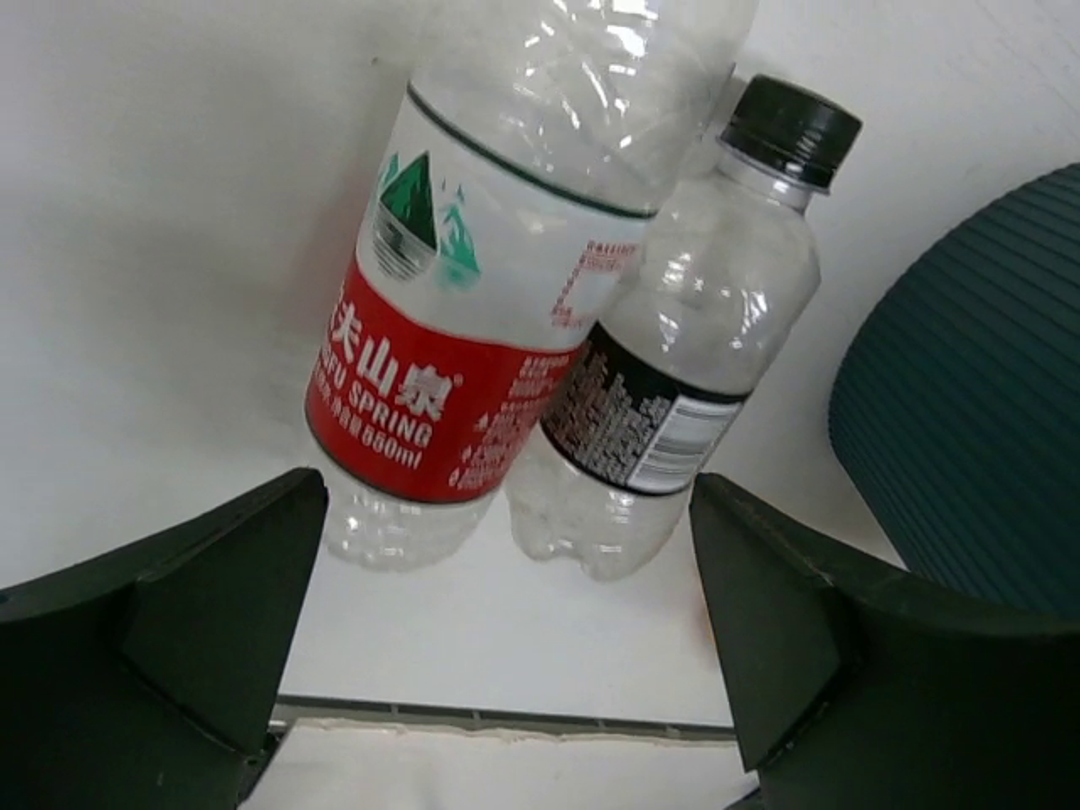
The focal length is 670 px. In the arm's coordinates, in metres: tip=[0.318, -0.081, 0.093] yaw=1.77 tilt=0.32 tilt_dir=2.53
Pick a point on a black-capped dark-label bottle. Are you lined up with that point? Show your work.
Black-capped dark-label bottle: pixel (672, 385)
Spot straight below the gripper: (488, 431)
Offset right in the image ≈ 0.050 m
Offset up in the image ≈ 0.003 m
Image right, in the arm's axes = (cos(yaw), sin(yaw)) = (cos(1.77), sin(1.77)) = (-0.198, 0.980)
Image up, in the arm's axes = (-sin(yaw), cos(yaw)) = (-0.980, -0.198)
Move = offset right × image right + offset up × image up = 0.050 × (-0.198, 0.980) + 0.003 × (-0.980, -0.198) = (-0.013, 0.048) m
Target = tip + move = (0.318, -0.081) + (-0.013, 0.048) = (0.305, -0.033) m
Distance to move = √((-0.013)² + 0.048²) = 0.050 m
Lined up (within 0.02 m)? 0.050 ≥ 0.02, so no
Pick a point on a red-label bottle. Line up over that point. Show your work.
Red-label bottle: pixel (448, 338)
Spot straight below the gripper: (488, 431)
Offset right in the image ≈ -0.008 m
Offset up in the image ≈ 0.028 m
Image right, in the arm's axes = (cos(yaw), sin(yaw)) = (cos(1.77), sin(1.77)) = (-0.198, 0.980)
Image up, in the arm's axes = (-sin(yaw), cos(yaw)) = (-0.980, -0.198)
Move = offset right × image right + offset up × image up = -0.008 × (-0.198, 0.980) + 0.028 × (-0.980, -0.198) = (-0.026, -0.013) m
Target = tip + move = (0.318, -0.081) + (-0.026, -0.013) = (0.292, -0.094) m
Distance to move = √((-0.026)² + (-0.013)²) = 0.029 m
Lined up to begin with (within 0.02 m)? 0.029 ≥ 0.02, so no
